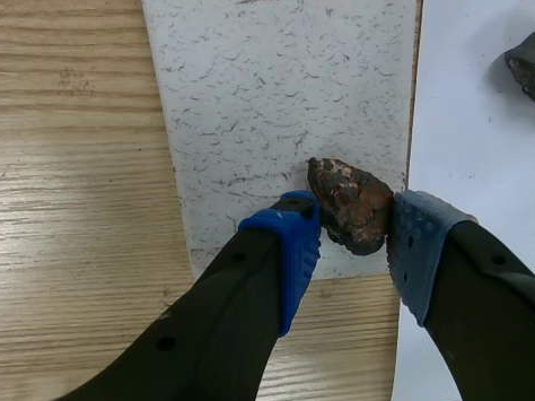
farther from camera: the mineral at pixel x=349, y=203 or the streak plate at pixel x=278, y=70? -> The mineral.
